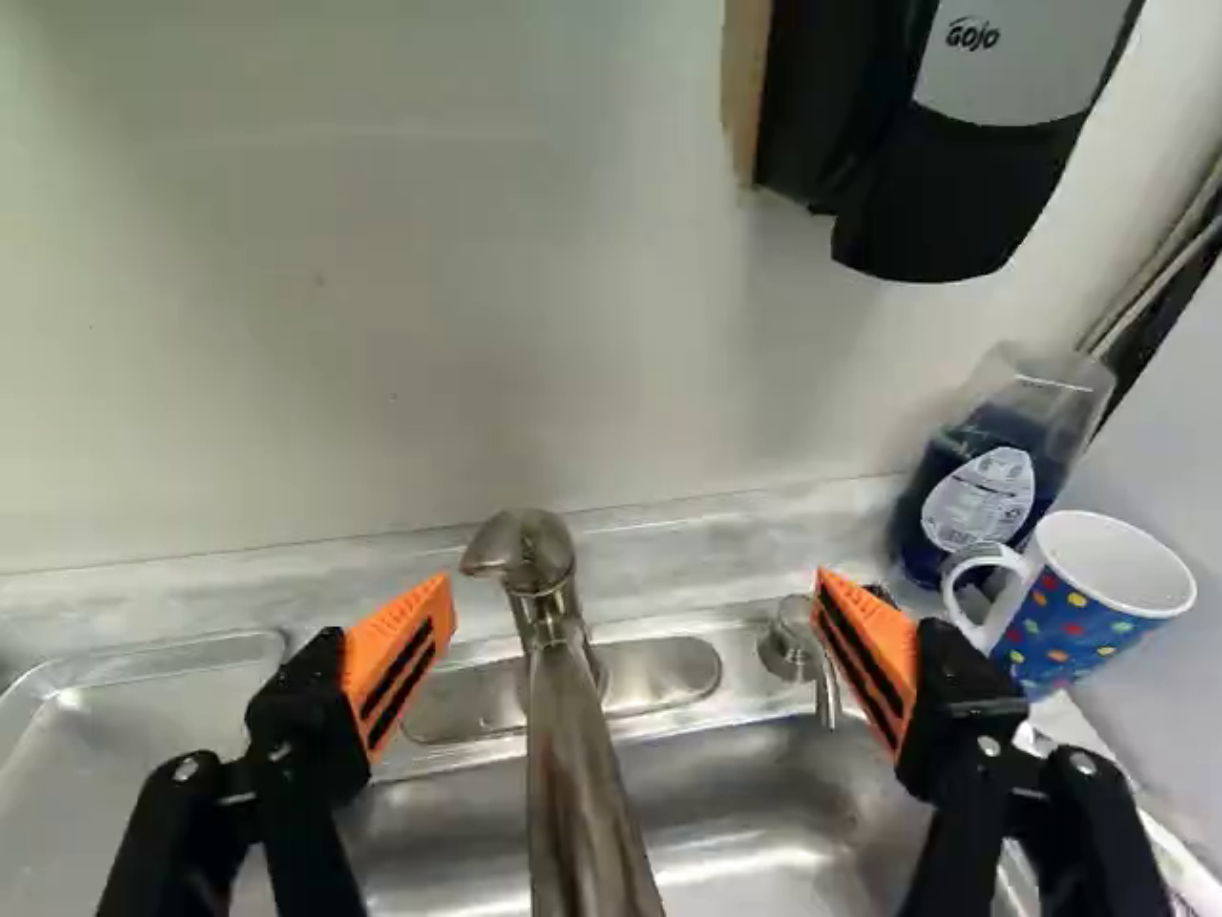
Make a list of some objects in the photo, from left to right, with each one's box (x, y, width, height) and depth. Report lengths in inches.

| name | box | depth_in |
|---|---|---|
| stainless steel sink | [342, 604, 586, 313] | 16.8 |
| silver metal faucet | [460, 510, 204, 407] | 5.5 |
| black soap dispenser | [752, 0, 390, 283] | 6.6 |
| silver metal faucet | [756, 594, 84, 136] | 15.0 |
| blue dish soap bottle | [888, 342, 227, 246] | 12.4 |
| blue polka dot mug | [941, 510, 256, 189] | 10.8 |

